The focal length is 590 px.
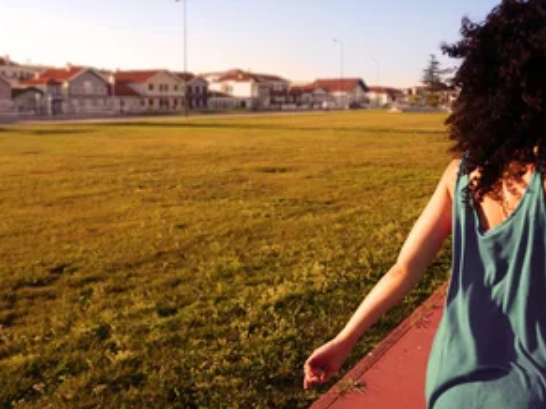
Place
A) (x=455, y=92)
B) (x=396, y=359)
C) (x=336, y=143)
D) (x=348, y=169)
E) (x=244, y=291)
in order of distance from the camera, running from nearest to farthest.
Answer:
(x=455, y=92)
(x=396, y=359)
(x=244, y=291)
(x=348, y=169)
(x=336, y=143)

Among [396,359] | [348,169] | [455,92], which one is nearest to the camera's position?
[455,92]

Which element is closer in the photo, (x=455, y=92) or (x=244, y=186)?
(x=455, y=92)

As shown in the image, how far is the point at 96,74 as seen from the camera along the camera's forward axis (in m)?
78.9

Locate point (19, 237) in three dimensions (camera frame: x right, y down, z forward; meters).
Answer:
(-3.47, 0.42, 8.82)

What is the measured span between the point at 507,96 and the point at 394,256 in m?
5.71

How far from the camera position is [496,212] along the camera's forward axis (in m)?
1.45

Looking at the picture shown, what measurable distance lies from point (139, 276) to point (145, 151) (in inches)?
605

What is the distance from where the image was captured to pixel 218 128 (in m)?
37.4

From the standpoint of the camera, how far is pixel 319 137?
28175mm

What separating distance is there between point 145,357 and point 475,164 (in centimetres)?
374

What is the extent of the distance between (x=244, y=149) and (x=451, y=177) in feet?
68.1

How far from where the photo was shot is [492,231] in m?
1.40

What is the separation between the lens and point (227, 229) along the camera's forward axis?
8.89 metres

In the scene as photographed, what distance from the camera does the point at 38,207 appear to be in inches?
434

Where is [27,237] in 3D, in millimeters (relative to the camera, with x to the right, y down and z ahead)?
(-3365, 421, 8809)

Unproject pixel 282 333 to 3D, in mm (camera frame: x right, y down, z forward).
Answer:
(96, 1022, 4847)

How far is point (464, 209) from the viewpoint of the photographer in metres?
1.52

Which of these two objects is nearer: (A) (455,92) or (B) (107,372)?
(A) (455,92)

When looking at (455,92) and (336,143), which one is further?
(336,143)

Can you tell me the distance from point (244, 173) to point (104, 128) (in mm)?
24090

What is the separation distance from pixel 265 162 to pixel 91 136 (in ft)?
48.9

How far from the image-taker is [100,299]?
6.15m
